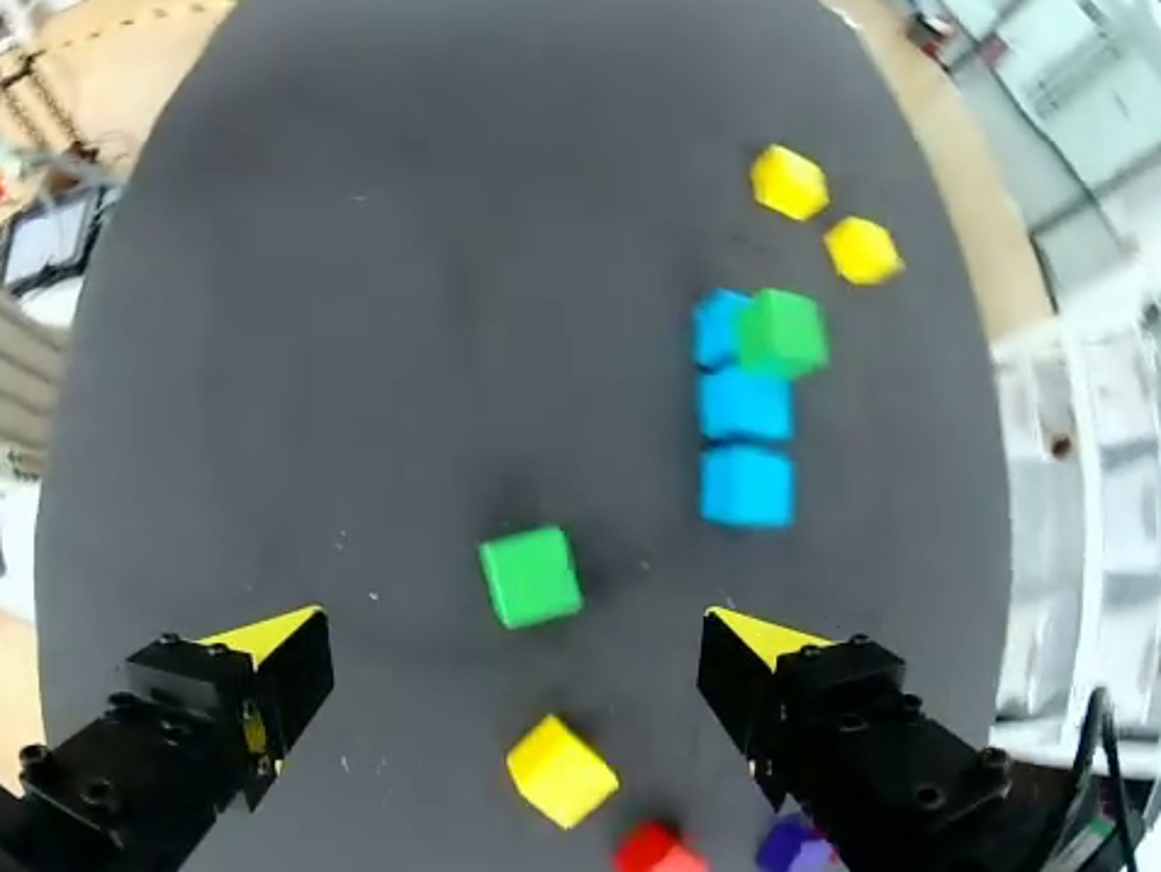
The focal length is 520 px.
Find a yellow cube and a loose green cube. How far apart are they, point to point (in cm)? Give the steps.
Yellow cube: pixel (561, 766), depth: about 16.7 cm
Loose green cube: pixel (526, 576), depth: about 18.1 cm
Offset across the image: about 7.6 cm
Depth offset = 18.1 - 16.7 = 1.4 cm
Straight-line distance = sqrt(offset across the image^2 + depth offset^2) = sqrt(7.6^2 + 1.4^2) = 7.7 cm
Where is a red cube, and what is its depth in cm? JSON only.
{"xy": [660, 858], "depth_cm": 16.9}
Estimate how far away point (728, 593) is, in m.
0.226
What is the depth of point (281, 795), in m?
0.169
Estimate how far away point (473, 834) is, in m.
0.181
